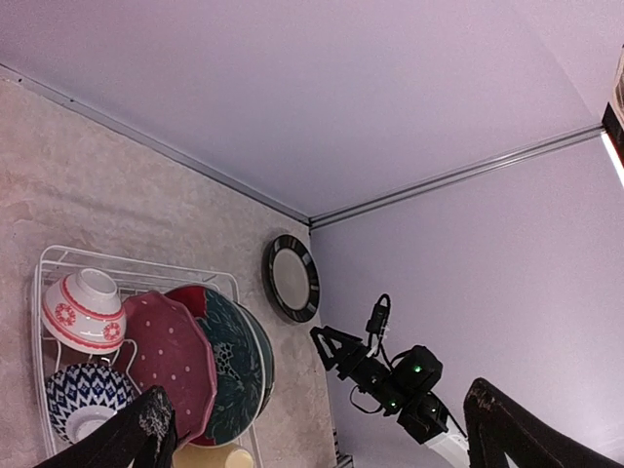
<question>After a top-bottom mirror of this image, would the red-white bowl near (83, 316) sit in the left or right half? Return JSON.</question>
<answer>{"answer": "left"}</answer>
<question>To move the red-white bowl near (83, 316) toward the frame edge it is already nearest, should the wrist yaw left or right? Return JSON.</question>
<answer>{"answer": "right"}</answer>
